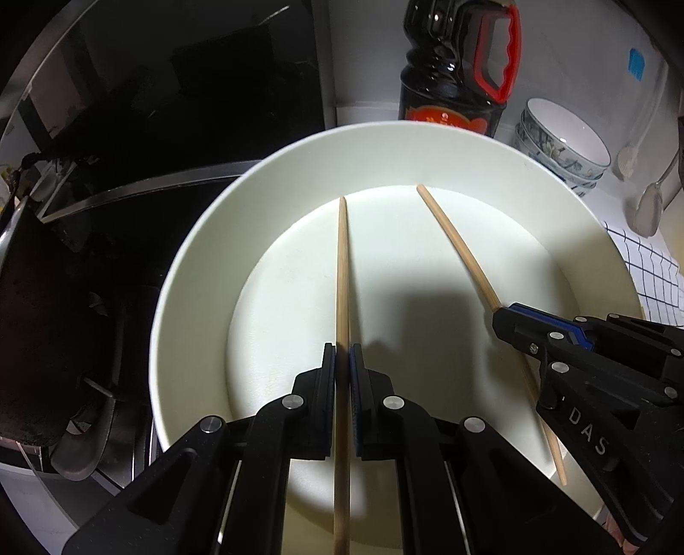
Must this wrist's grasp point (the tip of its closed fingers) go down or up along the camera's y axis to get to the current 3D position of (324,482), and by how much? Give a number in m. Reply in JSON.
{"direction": "down", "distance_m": 0.071}

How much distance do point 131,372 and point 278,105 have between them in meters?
0.252

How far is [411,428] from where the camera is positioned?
6.2 cm

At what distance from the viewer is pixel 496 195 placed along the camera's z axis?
0.588 ft

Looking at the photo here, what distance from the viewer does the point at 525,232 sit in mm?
178

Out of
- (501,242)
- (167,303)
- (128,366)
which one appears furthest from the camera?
(501,242)

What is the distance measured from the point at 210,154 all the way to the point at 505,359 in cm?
33.8

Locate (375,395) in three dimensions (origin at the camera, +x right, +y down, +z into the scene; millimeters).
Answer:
(11, 37, 82)

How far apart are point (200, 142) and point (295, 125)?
0.374 feet

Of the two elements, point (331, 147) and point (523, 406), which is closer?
point (523, 406)

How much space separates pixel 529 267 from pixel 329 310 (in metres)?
0.155

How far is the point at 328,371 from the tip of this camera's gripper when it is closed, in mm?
35

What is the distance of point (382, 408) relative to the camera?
0.241 feet

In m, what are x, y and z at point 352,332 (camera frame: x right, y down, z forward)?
(0.006, 0.027, 0.152)

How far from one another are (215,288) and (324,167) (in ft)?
0.354

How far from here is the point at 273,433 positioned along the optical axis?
6.0 centimetres

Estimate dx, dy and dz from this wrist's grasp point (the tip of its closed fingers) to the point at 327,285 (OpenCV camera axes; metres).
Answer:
(-0.009, -0.035, 0.036)

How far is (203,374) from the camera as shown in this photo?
12.1 centimetres

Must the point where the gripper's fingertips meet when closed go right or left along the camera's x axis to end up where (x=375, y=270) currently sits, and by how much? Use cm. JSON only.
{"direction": "right", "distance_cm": 2.2}

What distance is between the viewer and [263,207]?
0.157m

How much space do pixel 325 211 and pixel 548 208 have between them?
0.582 ft

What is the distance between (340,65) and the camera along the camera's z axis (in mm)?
217

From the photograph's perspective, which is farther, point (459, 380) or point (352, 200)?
point (352, 200)

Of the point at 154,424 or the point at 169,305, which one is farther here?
the point at 154,424

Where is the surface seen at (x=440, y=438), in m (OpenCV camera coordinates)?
(0.029, 0.045, 0.064)

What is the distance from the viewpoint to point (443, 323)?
0.151 m

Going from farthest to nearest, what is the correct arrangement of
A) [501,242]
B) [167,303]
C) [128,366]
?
[501,242] → [128,366] → [167,303]
